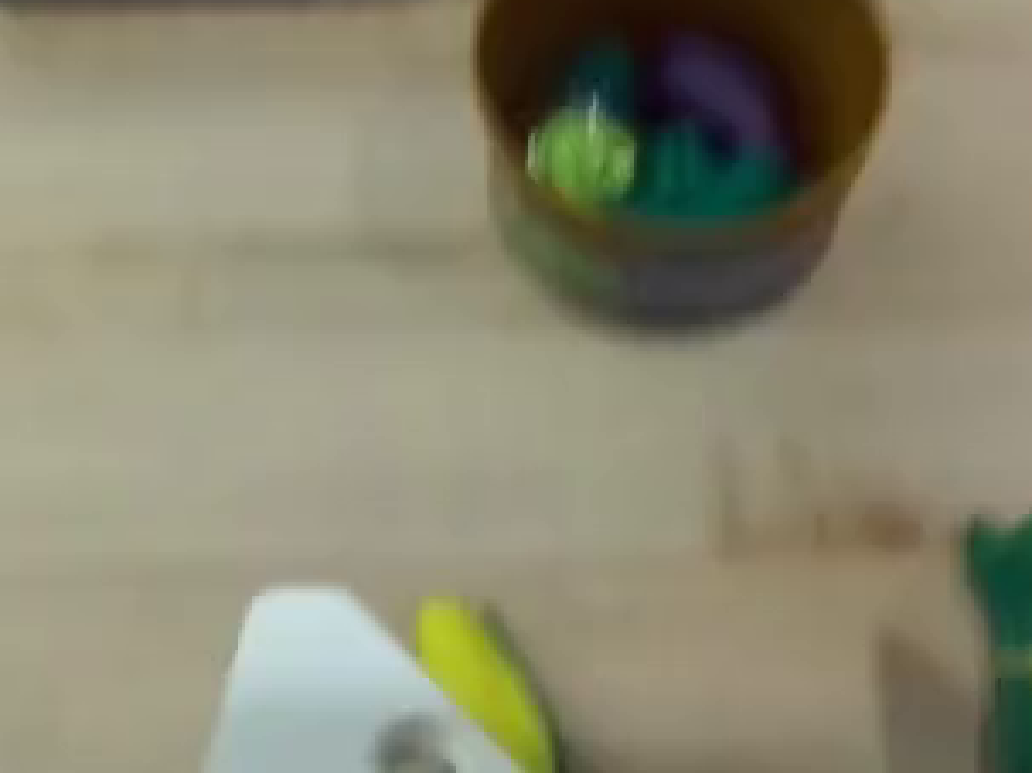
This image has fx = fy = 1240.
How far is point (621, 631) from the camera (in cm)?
44.8
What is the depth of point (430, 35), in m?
0.548
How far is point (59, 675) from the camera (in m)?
0.441
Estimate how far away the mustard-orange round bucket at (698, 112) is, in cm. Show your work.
Real span ≈ 14.4 cm
Opposite edges: (485, 112), (880, 112)
Span in the image = 880 − 485 = 395 px
Distance from the camera = focal length × real span / span in the image = 1240 × 14.4 / 395 = 45.2 cm
